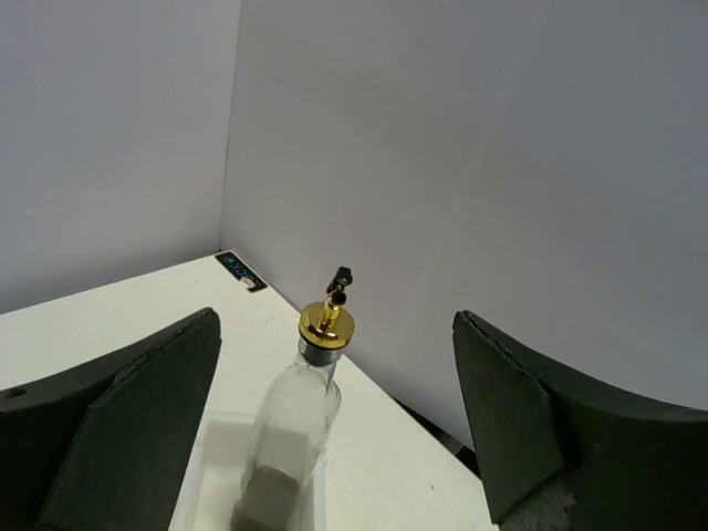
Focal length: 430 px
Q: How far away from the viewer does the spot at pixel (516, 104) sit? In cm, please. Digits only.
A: 41.1
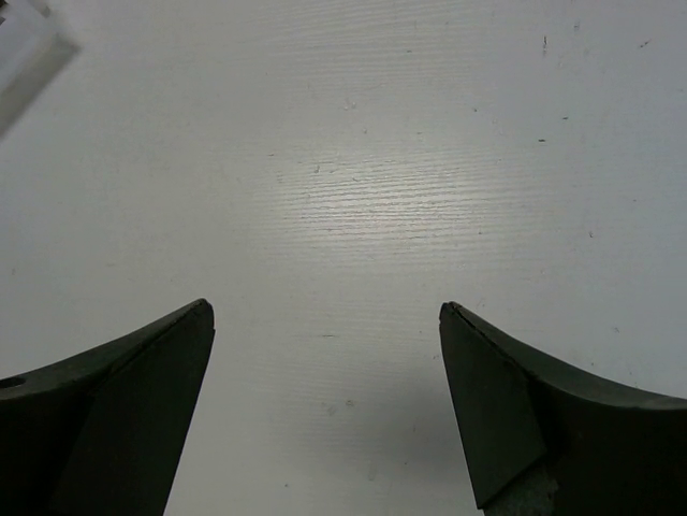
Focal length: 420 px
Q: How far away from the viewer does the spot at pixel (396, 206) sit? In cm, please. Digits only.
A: 31.2
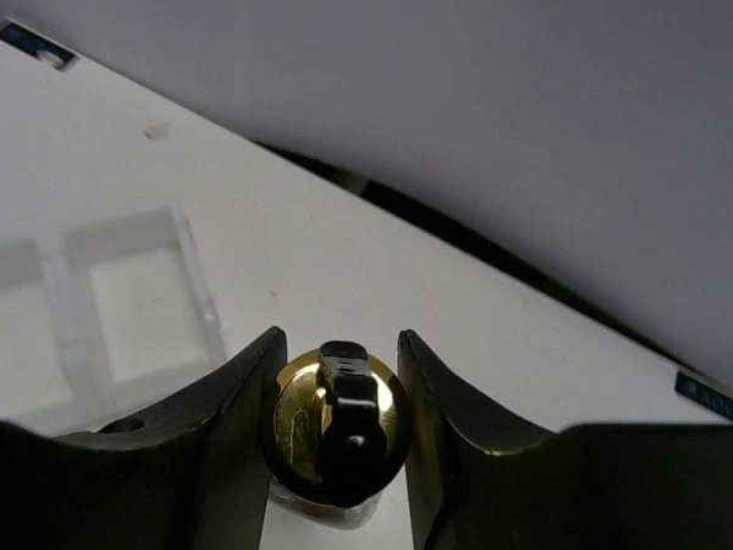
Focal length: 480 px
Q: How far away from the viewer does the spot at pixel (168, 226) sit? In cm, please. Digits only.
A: 50.1
